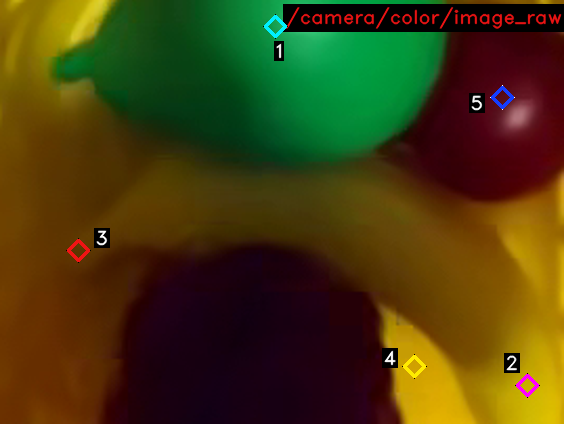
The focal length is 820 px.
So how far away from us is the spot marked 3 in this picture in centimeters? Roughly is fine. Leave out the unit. 20
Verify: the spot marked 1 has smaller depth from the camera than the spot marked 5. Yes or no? yes
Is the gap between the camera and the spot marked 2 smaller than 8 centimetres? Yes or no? no
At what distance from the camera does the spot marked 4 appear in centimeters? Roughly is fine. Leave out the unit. 23
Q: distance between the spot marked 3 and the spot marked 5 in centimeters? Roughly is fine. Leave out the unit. 11
